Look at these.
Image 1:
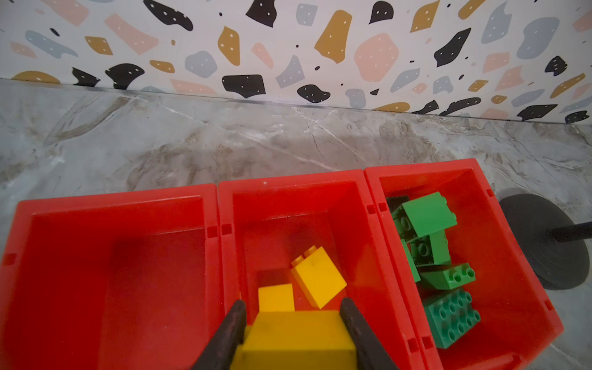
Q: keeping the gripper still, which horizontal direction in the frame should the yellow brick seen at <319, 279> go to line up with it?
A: left
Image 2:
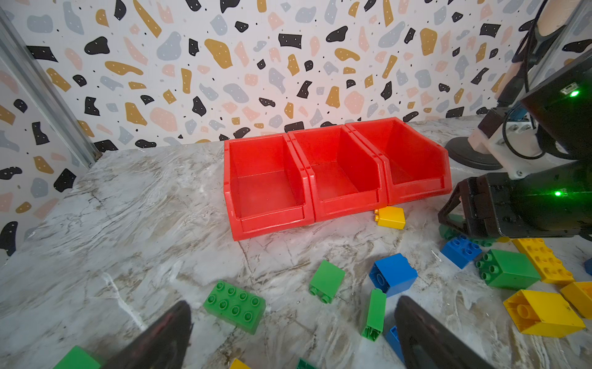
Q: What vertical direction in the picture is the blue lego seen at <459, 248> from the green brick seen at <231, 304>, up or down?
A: up
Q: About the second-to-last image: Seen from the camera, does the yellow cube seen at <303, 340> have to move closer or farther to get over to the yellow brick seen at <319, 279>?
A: farther
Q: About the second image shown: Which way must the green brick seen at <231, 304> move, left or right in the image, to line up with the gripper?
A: right
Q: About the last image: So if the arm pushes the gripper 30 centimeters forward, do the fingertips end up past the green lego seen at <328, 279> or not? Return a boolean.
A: true
